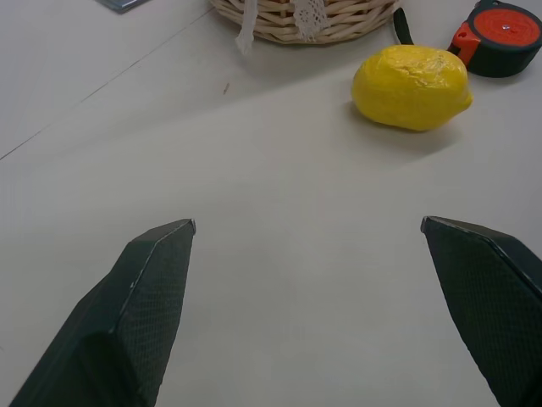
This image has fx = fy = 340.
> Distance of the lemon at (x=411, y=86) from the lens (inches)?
Looks like 8.3 in.
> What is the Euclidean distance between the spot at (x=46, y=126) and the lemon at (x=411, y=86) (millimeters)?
They're about 296 mm apart.
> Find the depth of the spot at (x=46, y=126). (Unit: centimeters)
That's 28.8 cm.
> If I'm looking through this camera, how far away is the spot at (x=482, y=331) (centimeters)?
It's roughly 7.3 cm from the lens.
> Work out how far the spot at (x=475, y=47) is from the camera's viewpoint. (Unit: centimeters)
About 26.1 cm.
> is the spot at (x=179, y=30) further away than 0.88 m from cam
No
